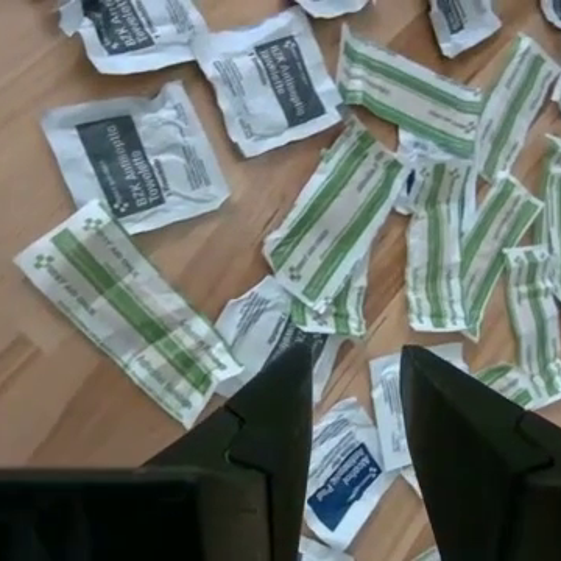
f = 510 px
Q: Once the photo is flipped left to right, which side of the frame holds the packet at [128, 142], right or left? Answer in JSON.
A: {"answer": "right"}
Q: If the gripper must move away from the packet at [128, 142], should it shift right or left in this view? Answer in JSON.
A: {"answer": "right"}
